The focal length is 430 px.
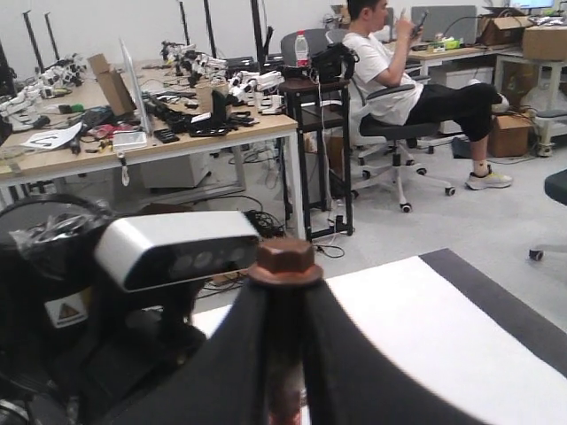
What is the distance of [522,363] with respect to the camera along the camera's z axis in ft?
1.94

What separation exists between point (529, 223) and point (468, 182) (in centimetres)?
54.4

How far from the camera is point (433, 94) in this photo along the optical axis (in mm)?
2447

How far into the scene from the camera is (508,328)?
0.66m

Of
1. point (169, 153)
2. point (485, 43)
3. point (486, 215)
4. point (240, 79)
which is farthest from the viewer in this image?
point (485, 43)

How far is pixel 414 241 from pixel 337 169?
716 mm

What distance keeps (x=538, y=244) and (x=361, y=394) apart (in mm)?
2327

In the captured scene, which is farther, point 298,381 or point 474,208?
point 474,208

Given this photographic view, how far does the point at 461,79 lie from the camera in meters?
3.45

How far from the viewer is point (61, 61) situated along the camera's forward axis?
3.38 metres

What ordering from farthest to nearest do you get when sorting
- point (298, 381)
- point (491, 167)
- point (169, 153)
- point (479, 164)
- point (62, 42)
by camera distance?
point (62, 42) → point (491, 167) → point (479, 164) → point (169, 153) → point (298, 381)

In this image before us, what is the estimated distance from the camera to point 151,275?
7.16 inches

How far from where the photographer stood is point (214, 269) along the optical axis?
20.5cm

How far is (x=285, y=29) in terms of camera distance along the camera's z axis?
4402 mm

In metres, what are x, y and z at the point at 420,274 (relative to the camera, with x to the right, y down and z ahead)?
(0.247, 0.150, 0.794)

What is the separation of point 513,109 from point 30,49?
381.3 centimetres

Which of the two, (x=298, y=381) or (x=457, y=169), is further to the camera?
(x=457, y=169)

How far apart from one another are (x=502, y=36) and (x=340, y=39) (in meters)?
1.68

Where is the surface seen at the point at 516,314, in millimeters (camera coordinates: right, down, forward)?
(360, 190, 681)

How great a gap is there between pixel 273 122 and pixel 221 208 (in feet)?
3.68

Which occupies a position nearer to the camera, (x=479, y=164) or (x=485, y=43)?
(x=479, y=164)

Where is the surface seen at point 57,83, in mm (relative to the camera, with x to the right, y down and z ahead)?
(-1410, -676, 2725)

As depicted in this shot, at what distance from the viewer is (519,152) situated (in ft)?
10.38
